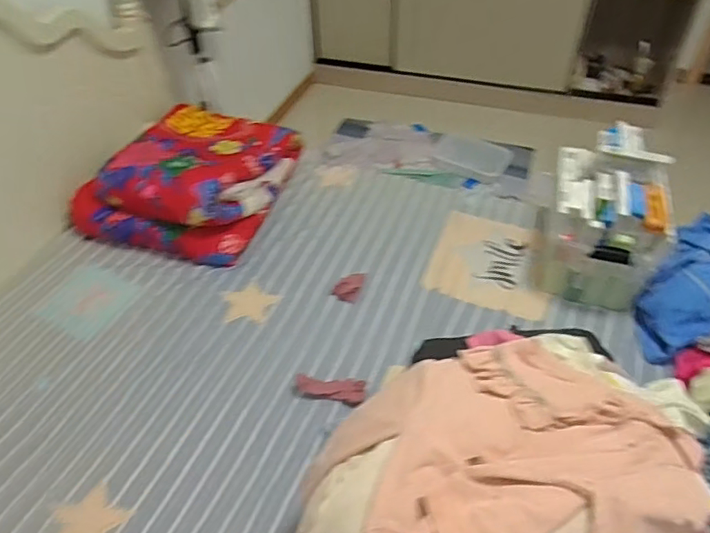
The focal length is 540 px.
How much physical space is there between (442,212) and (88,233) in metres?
1.072

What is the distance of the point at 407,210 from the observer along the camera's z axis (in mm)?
1695

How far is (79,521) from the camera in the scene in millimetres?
1043

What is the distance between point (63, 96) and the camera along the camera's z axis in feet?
4.989

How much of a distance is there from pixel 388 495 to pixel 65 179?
4.602 feet

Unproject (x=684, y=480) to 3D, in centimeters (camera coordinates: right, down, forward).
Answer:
(39.0, 25.3, 64.7)

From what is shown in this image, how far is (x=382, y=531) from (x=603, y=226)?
0.916m

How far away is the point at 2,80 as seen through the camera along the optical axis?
137.6 cm

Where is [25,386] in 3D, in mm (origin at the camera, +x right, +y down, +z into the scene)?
(-775, 283, 1266)

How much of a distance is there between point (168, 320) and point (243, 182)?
0.436m

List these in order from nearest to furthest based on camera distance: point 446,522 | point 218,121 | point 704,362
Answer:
point 446,522 < point 704,362 < point 218,121

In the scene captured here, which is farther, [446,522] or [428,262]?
[428,262]

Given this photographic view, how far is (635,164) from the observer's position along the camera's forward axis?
128.0 cm

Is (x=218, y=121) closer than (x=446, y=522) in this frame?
No

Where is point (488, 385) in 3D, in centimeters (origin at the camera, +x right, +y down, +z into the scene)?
(17.8, 16.0, 72.9)

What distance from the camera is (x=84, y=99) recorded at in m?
1.572

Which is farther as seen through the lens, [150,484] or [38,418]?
[38,418]

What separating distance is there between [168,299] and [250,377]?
0.354 meters

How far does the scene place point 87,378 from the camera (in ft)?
4.192

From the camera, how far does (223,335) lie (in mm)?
1357

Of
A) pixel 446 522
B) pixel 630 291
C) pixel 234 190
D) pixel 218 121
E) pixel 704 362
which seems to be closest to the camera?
pixel 446 522

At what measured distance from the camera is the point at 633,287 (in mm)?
1320

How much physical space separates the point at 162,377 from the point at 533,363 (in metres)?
0.881
